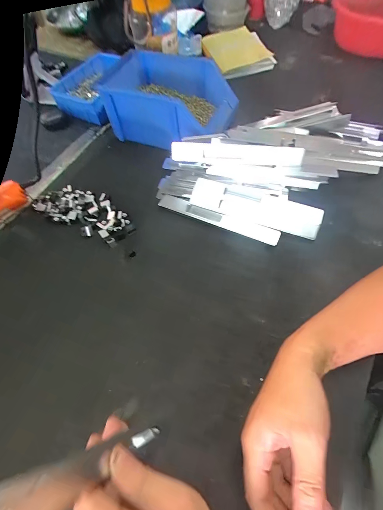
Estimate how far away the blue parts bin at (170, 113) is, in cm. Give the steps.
Opposite edges: (102, 100), (238, 100)
Physical span ≈ 27.6 cm
Apparent span = 238 - 102 = 136 px
Focal length ≈ 260 px
Depth = focal length · physical span / apparent span = 260 · 27.6 / 136 = 52.8 cm
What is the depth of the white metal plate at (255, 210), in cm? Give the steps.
Opposite edges: (192, 190), (320, 226)
Physical span ≈ 22.0 cm
Apparent span = √((320 - 192)² + (226 - 190)²) = 133 px
Depth = focal length · physical span / apparent span = 260 · 22.0 / 133 = 43.0 cm
